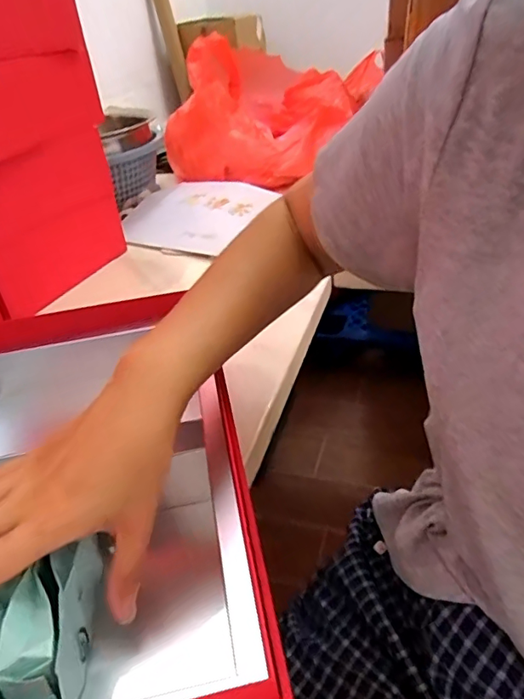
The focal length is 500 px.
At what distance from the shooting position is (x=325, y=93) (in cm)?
104.7

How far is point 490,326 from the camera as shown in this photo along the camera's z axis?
23.4 centimetres

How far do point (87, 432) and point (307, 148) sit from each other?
83.3 centimetres

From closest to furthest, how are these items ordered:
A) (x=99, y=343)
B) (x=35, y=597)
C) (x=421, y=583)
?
(x=35, y=597), (x=421, y=583), (x=99, y=343)

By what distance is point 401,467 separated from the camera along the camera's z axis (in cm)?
145.6

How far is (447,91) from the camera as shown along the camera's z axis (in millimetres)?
217

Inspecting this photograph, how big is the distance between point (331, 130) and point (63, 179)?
56.6 centimetres

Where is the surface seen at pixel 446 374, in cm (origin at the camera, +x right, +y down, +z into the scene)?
(9.7, 1.3, 26.6)

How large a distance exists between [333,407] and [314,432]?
11.5 cm

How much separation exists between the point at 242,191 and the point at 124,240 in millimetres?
225

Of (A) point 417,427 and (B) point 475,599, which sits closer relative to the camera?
(B) point 475,599

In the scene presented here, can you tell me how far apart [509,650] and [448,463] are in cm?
13.9

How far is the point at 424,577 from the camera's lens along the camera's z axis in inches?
14.89

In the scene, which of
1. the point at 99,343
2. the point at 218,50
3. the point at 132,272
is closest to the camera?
the point at 99,343

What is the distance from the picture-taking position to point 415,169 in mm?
246

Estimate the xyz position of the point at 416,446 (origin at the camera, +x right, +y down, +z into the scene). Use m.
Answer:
(0.460, 0.288, 1.501)

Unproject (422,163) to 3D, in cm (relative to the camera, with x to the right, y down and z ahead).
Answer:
(7.6, -8.8, 23.9)

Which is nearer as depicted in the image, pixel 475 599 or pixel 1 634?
pixel 1 634

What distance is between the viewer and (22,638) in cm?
23.9

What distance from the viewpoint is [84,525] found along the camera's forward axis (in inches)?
10.40

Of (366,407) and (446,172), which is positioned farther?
(366,407)

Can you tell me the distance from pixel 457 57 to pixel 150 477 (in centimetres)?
25.3

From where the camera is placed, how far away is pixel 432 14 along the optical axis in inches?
27.26
